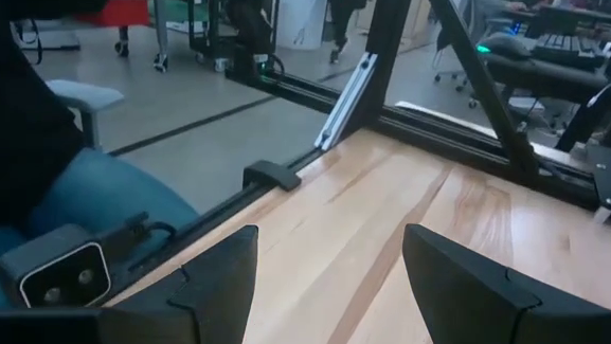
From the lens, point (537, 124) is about 315.9 cm away.
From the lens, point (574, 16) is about 275.2 cm away.
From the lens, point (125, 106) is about 238.2 cm away.
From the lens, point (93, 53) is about 327.4 cm away.
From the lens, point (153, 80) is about 286.2 cm away.
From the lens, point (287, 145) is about 220.9 cm away.
